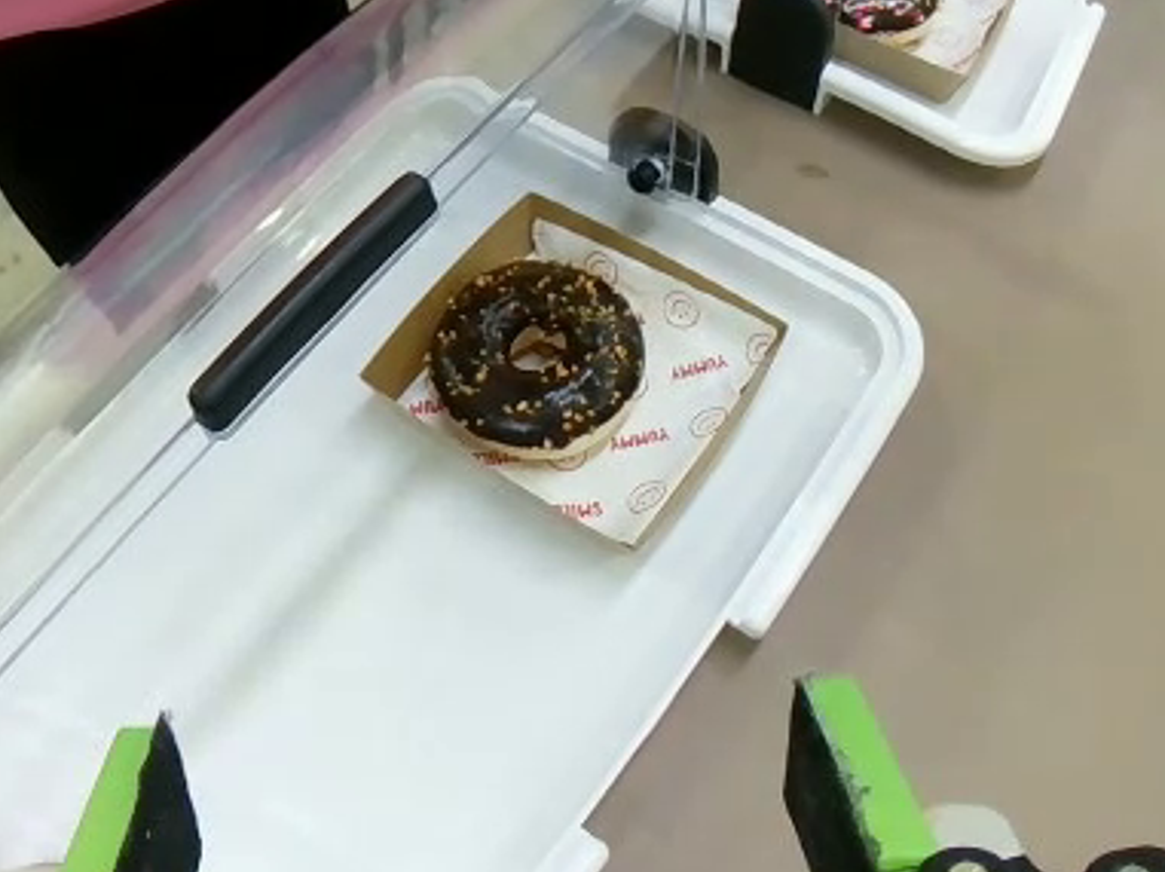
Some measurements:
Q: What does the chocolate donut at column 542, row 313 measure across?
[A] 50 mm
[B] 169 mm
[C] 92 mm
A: [C]
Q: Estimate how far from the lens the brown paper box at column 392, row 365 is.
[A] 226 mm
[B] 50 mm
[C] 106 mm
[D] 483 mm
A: [D]
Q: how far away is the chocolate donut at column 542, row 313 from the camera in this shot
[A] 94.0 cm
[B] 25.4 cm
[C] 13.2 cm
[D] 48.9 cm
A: [D]
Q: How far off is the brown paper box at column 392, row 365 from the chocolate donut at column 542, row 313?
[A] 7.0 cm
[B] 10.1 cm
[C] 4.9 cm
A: [A]
